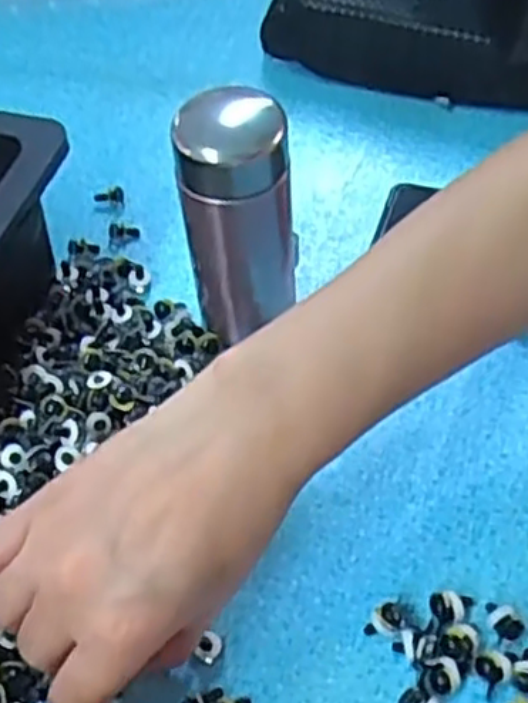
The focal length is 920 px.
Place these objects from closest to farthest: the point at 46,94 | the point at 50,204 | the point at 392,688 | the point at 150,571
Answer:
1. the point at 150,571
2. the point at 392,688
3. the point at 50,204
4. the point at 46,94

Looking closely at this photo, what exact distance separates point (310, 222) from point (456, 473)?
17.8cm

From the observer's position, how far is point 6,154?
451mm

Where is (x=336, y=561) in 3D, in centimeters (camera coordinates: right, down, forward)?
(3.2, 9.3, 40.0)

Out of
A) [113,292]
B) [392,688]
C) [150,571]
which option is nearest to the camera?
[150,571]

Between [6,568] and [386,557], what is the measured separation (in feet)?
0.544

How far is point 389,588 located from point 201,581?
11.6 cm

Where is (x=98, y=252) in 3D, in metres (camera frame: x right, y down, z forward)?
(-0.093, -0.055, 0.517)

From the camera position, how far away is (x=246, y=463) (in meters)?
0.311

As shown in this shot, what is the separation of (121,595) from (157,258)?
0.849 ft

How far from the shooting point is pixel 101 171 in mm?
565

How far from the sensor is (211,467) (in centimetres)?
30.8

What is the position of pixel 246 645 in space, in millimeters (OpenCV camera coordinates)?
(-7, 123, 377)

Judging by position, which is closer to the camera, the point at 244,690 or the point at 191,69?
the point at 244,690

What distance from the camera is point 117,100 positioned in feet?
1.995

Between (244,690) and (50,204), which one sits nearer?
(244,690)

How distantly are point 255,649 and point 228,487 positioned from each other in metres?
0.104

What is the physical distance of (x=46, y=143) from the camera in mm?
441

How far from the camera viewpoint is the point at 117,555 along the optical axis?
30.0cm

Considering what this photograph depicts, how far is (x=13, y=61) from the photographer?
2.060 feet

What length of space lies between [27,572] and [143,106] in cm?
37.2

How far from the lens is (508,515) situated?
16.08 inches
